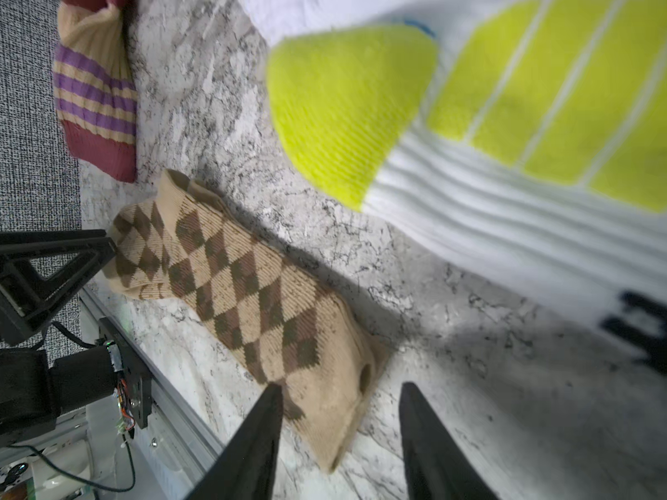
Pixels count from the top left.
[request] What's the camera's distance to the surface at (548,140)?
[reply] 2.5 inches
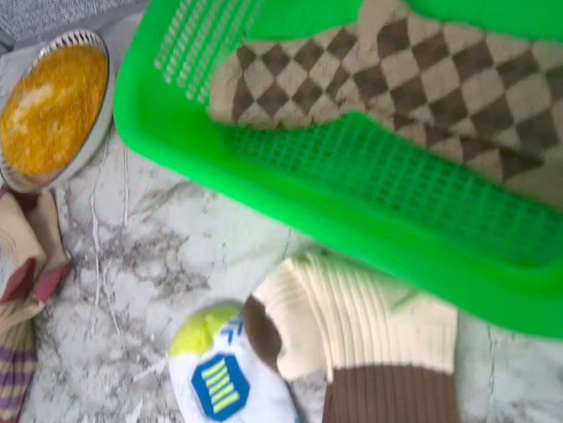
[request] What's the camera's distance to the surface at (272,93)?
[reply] 13.1 inches
